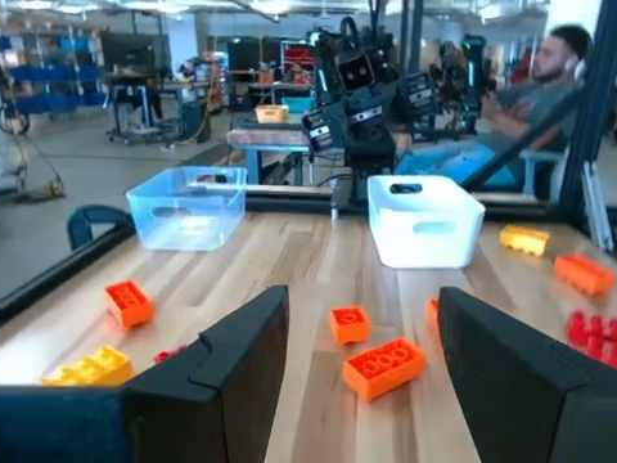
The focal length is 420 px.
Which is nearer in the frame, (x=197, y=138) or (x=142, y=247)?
(x=142, y=247)

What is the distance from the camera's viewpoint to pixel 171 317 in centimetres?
45.8

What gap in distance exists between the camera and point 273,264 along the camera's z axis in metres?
0.578

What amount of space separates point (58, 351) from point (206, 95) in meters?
4.475

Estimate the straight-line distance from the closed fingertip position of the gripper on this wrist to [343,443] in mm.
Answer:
232

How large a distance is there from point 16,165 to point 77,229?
4005 millimetres

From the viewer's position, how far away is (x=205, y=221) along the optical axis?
0.625m

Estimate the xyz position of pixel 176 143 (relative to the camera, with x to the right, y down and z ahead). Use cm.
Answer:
(-142.9, -95.9, 463.4)

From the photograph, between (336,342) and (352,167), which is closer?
(336,342)

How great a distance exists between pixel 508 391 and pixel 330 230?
0.629 meters

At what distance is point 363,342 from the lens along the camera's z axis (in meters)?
0.409

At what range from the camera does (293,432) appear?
1.012ft

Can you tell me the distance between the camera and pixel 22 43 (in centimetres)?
412.9

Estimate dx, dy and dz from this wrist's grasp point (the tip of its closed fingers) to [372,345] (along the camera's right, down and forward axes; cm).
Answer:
(4.6, 9.2, 29.6)

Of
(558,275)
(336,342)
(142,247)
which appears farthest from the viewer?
(142,247)

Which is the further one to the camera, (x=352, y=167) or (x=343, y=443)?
(x=352, y=167)

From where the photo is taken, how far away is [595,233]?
2.117ft

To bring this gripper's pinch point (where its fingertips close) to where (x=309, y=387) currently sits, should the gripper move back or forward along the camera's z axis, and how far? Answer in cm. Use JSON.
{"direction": "forward", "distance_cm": 24.3}

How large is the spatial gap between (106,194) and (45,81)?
185.1cm

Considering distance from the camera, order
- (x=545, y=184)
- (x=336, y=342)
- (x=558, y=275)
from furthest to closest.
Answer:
(x=545, y=184) → (x=558, y=275) → (x=336, y=342)

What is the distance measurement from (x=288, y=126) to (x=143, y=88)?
10.423 ft

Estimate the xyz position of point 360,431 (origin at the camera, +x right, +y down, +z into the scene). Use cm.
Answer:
(3.9, 15.0, 30.8)

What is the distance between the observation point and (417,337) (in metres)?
0.415

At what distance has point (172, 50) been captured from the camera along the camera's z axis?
14.490ft

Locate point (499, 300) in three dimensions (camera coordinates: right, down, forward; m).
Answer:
(0.227, 0.082, 0.480)

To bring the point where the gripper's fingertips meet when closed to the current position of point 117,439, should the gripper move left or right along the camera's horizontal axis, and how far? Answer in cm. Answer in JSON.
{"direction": "left", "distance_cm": 3.3}

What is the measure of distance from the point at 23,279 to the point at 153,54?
299.5 cm
